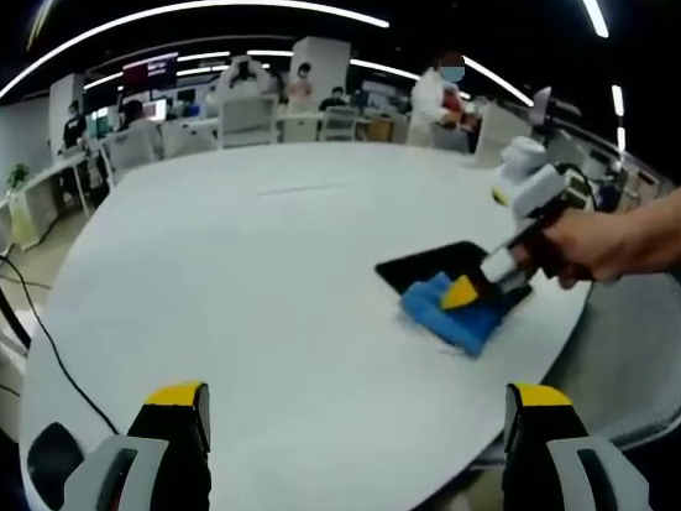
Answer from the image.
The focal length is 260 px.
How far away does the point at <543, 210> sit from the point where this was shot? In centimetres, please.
I'd say 19 cm.

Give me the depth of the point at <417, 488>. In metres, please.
Looks like 0.13 m.

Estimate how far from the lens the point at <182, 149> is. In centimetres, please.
It's about 218 cm away.

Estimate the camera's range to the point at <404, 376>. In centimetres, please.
Depth: 22 cm.

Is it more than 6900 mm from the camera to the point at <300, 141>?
No.

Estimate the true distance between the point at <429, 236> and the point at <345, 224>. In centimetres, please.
About 15 cm.

